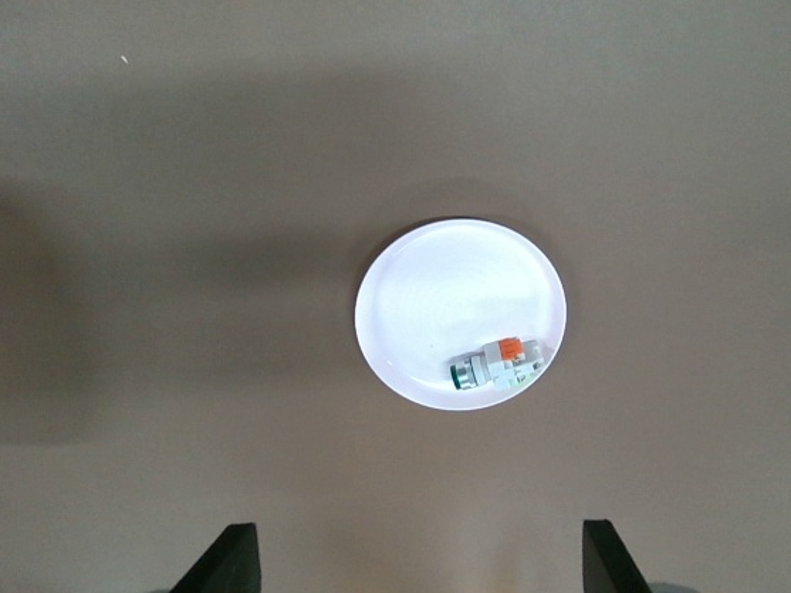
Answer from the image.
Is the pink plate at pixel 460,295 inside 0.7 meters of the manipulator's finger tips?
yes
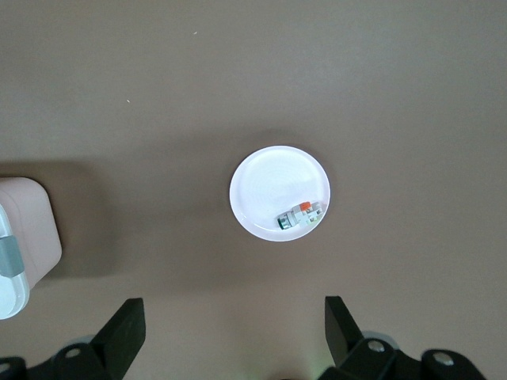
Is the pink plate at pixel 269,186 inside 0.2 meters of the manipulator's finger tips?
no
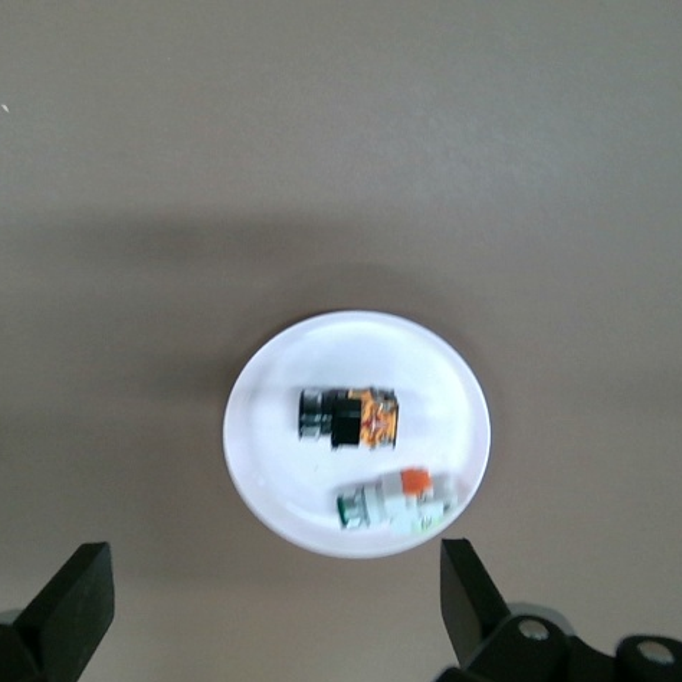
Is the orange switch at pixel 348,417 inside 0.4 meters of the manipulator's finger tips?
yes
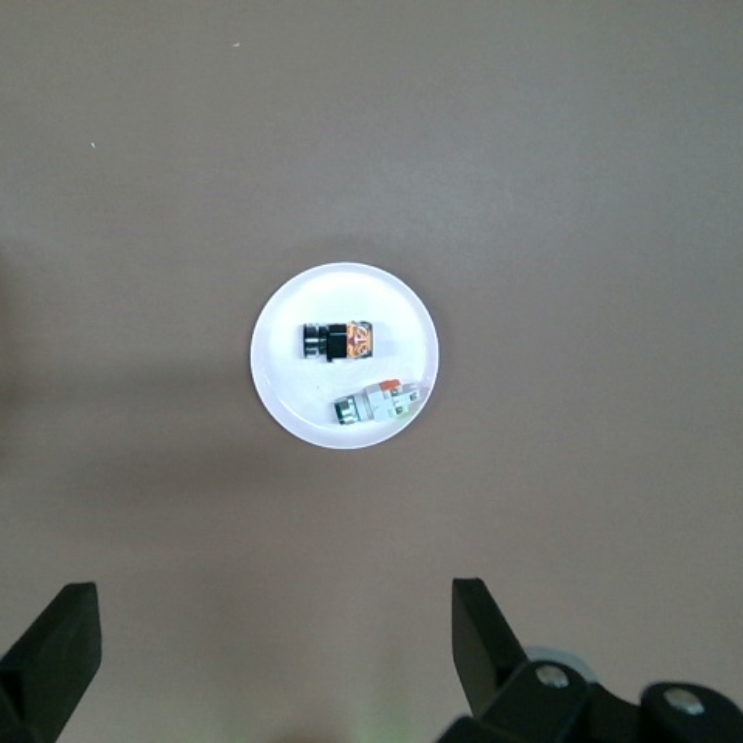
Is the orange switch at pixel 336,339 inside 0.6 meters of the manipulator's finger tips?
yes
